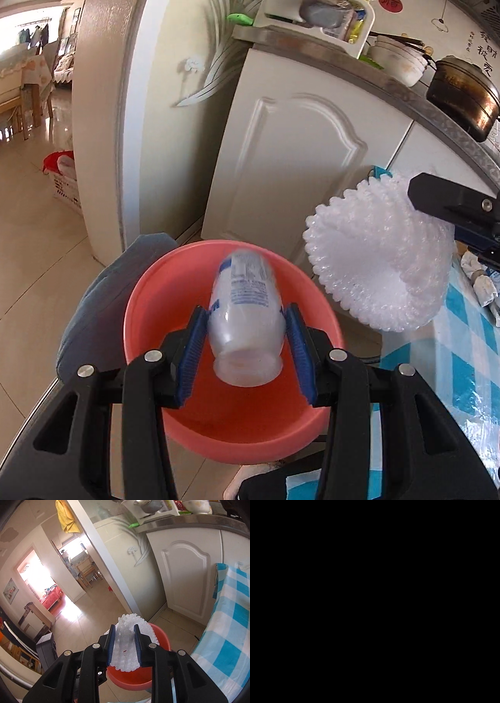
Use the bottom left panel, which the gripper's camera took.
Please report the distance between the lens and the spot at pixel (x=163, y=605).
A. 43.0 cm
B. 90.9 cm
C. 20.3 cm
B

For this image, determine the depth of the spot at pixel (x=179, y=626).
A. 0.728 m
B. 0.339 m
A

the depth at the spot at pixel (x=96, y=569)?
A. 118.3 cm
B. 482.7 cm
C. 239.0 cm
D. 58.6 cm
C

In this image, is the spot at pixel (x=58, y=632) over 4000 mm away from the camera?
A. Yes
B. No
B

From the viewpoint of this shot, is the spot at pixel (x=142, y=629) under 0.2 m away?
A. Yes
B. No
A

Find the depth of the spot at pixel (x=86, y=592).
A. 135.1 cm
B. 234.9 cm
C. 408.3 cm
B

